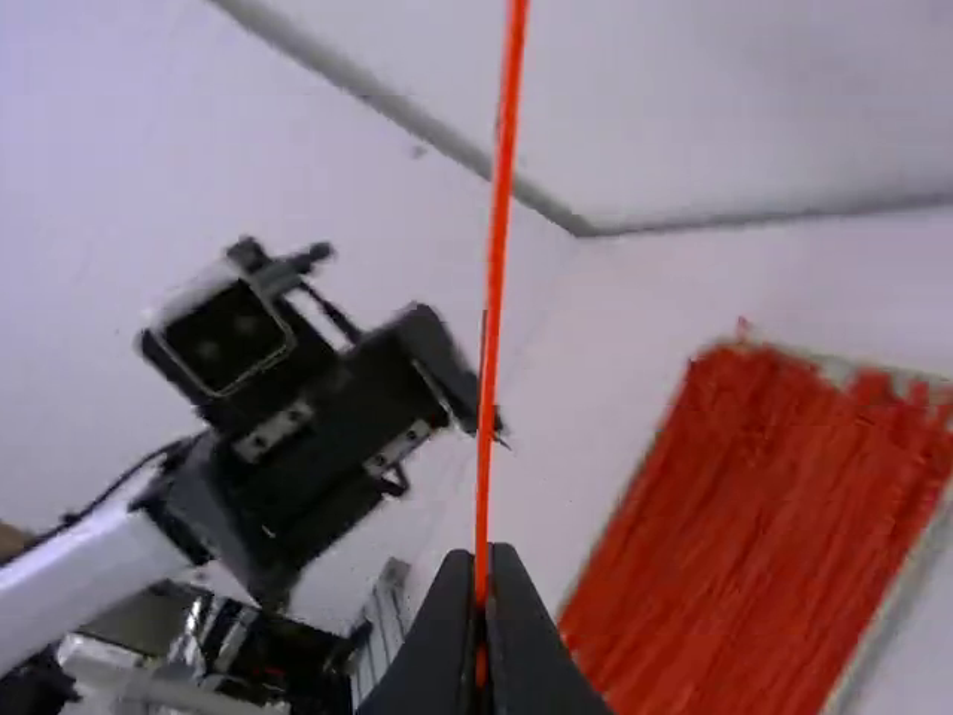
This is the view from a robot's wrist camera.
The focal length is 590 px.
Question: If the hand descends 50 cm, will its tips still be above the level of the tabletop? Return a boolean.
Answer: False

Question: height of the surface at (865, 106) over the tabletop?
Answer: 9.3 cm

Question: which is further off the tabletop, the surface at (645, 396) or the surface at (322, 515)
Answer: The surface at (322, 515)

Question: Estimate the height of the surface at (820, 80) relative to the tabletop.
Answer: 12.7 cm

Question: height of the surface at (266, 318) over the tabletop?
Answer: 36.1 cm

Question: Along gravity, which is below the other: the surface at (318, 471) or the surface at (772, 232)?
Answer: The surface at (772, 232)

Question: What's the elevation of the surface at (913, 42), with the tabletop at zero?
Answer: 12.9 cm

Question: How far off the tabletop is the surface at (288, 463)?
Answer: 32.2 cm

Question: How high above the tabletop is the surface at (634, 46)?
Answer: 22.3 cm

